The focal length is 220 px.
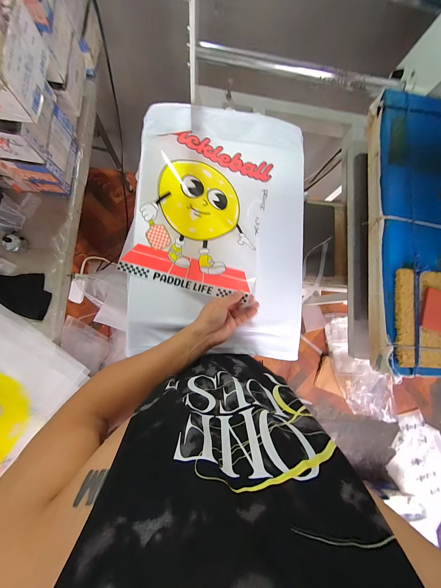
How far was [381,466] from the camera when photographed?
1507 mm

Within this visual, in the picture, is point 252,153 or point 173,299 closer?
point 173,299

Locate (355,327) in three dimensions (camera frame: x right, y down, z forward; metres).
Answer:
(0.348, 0.087, 0.569)

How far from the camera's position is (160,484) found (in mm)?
176

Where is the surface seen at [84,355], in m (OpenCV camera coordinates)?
(-0.809, 0.368, 1.312)

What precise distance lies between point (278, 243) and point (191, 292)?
24.6 centimetres

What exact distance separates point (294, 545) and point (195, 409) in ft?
0.515

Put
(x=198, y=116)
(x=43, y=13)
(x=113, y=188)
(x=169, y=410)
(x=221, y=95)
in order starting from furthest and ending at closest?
(x=113, y=188) > (x=221, y=95) > (x=198, y=116) > (x=43, y=13) > (x=169, y=410)

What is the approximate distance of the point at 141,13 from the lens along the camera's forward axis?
628 mm

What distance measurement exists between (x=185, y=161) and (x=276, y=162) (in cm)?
23.2

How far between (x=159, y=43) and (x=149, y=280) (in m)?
0.764

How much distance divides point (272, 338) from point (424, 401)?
1.889 m

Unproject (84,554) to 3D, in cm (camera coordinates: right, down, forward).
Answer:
(-8.5, 16.4, 13.9)

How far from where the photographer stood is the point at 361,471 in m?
1.463

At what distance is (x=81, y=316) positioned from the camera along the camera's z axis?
1.347 m

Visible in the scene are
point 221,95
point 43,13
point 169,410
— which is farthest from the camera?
point 221,95

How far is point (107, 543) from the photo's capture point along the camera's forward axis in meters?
0.143

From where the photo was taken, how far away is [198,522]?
156 millimetres

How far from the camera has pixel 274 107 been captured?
0.784m

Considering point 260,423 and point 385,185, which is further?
point 385,185

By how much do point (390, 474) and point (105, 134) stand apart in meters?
2.615

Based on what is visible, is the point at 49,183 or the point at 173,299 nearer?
the point at 173,299

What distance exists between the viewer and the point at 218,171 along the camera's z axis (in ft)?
1.750
